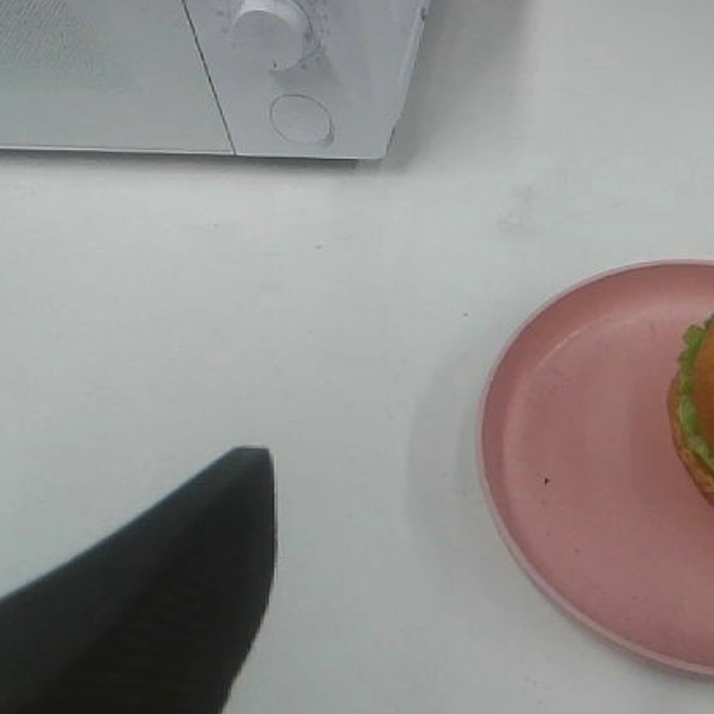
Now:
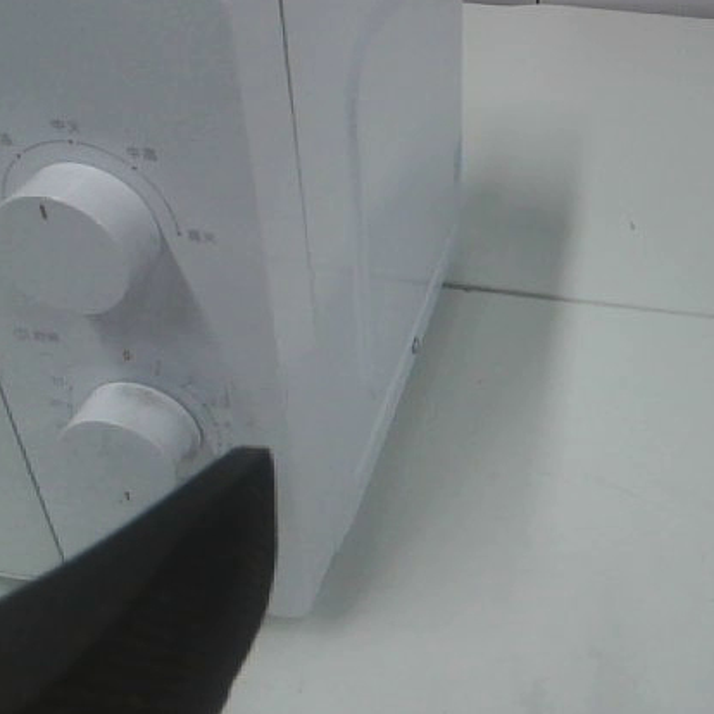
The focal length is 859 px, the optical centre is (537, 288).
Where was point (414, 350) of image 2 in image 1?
[423, 17]
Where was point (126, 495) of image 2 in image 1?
[275, 65]
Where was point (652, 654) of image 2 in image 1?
[598, 173]
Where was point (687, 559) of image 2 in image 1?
[620, 128]
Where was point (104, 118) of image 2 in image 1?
out of view
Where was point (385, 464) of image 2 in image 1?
[414, 93]
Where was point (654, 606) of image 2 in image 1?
[599, 151]
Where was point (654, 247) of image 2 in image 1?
out of view
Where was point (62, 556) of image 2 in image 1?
[227, 132]
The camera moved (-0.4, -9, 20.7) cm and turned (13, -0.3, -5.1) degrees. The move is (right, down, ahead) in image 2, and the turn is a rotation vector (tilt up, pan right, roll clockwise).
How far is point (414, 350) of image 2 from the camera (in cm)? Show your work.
Same point in image 1: (423, 17)
Lens distortion: small
With the camera's turn undone = (423, 17) rotated by (-13, 0.3, 5.1) degrees = (448, 212)
Parallax in y = 212 - 350 = -138 px
Pixels from centre = 212 - 288 = -76 px
Depth = (focal length · move down - pixels from centre · move ahead) / parallax = (859 · (-9) - (-76) · 20.7) / (-138) = (-7731 - (-1573.2)) / (-138) = -6157.8 / (-138) = 44.6 cm
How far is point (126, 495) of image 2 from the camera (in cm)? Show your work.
Same point in image 1: (275, 65)
Lens distortion: small
With the camera's turn undone = (275, 65) rotated by (-13, 0.3, 5.1) degrees = (300, 243)
Parallax in y = 243 - 495 = -252 px
Pixels from centre = 243 - 288 = -45 px
Depth = (focal length · move down - pixels from centre · move ahead) / parallax = (859 · (-9) - (-45) · 20.7) / (-252) = (-7731 - (-931.5)) / (-252) = -6799.5 / (-252) = 27.0 cm
